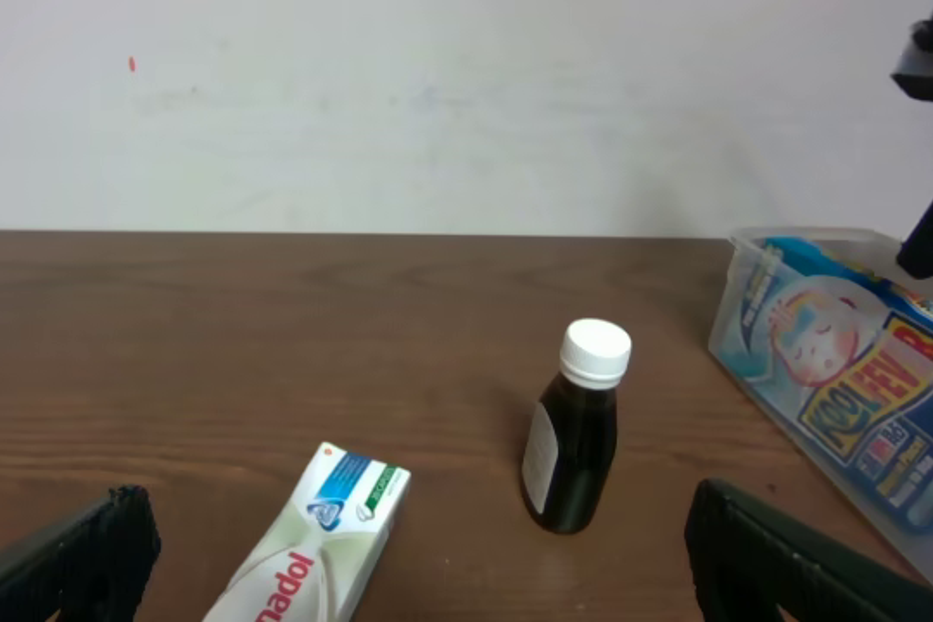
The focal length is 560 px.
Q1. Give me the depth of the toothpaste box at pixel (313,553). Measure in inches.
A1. Roughly 9.6 inches.

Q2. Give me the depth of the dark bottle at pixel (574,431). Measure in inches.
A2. Roughly 10.5 inches.

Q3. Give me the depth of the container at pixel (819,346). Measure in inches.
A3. Roughly 13.1 inches.

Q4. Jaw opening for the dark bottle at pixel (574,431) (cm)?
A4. Roughly 4.1 centimetres.

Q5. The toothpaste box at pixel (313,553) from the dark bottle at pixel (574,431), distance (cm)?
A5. Roughly 13.1 centimetres.

